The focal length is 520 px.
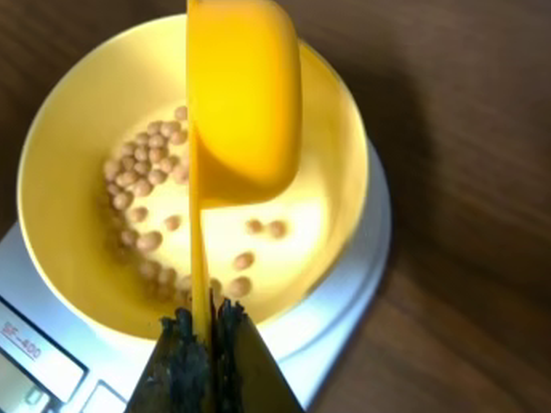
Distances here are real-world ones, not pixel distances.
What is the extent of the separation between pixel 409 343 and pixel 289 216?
0.254 feet

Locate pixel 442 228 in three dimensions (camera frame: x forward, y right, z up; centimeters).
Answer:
(24.7, 7.3, -0.9)

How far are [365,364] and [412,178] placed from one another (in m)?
0.087

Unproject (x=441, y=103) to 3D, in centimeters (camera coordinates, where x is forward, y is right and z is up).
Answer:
(26.5, 7.9, 5.1)

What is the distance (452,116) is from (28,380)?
22.9cm

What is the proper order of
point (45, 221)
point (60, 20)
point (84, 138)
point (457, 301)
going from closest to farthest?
point (45, 221), point (84, 138), point (457, 301), point (60, 20)

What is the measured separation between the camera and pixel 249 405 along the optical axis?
6.6cm

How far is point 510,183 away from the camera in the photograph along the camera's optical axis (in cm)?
25.2

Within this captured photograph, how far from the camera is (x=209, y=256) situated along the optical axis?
20.3cm

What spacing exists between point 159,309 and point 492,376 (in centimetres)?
13.7

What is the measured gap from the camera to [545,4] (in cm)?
28.0

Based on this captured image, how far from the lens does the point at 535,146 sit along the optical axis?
0.257 m

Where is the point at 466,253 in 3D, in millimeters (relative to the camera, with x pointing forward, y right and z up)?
(243, 82, -20)

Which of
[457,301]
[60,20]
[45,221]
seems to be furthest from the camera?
[60,20]

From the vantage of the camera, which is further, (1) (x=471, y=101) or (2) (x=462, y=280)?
(1) (x=471, y=101)

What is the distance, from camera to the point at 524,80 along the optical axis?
0.267m

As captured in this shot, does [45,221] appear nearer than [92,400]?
Yes

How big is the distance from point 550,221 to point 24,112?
0.267 meters

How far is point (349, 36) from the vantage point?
27.9 cm

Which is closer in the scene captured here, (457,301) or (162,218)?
(162,218)

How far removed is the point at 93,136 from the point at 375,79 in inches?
5.76

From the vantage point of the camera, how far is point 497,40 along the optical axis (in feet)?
0.902

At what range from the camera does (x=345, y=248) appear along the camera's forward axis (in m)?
0.160
